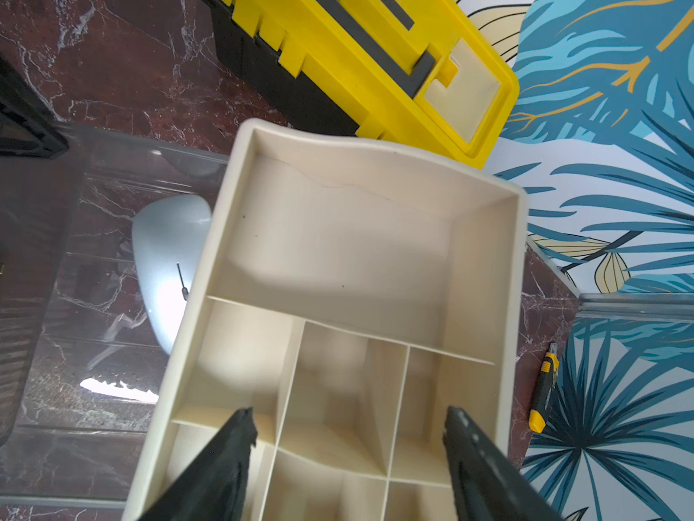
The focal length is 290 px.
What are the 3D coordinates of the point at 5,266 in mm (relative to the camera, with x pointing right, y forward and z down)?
(-357, 306, 6)

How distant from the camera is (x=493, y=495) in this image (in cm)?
6.7

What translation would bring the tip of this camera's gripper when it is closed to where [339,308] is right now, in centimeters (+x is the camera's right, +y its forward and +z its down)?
(-0.5, 8.6, -2.2)

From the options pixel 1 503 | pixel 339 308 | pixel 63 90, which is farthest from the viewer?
pixel 63 90

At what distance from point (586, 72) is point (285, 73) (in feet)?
1.192

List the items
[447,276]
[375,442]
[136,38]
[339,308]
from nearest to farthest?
[375,442]
[339,308]
[447,276]
[136,38]

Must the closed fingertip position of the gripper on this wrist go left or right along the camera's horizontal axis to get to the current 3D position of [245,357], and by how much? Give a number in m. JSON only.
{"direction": "left", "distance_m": 0.061}

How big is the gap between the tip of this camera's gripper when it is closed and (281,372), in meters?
0.089

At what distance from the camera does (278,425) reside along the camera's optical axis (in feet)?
0.473

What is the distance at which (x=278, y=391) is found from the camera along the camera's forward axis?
0.170 m

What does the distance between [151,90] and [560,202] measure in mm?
647

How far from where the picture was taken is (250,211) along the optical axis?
0.574 feet

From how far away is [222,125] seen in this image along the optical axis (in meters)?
0.395

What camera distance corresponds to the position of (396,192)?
0.623 ft

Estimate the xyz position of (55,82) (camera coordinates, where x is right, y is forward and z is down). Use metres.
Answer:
(-0.336, 0.334, -0.191)

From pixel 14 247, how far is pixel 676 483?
0.871 metres

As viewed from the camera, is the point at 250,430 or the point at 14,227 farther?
the point at 14,227

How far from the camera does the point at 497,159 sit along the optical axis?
1.685ft

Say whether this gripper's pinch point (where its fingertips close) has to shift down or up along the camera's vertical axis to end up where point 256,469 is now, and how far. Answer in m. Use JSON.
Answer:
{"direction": "down", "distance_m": 0.047}

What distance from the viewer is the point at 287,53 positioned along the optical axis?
286mm

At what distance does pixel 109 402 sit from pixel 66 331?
0.085 meters

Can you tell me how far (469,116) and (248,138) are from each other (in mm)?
260

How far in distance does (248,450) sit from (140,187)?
0.369 metres

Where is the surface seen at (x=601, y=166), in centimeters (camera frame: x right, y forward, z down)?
(37.6, 42.7, -13.0)

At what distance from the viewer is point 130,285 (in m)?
0.343

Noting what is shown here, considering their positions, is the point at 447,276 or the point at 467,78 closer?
the point at 447,276

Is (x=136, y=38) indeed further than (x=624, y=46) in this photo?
Yes
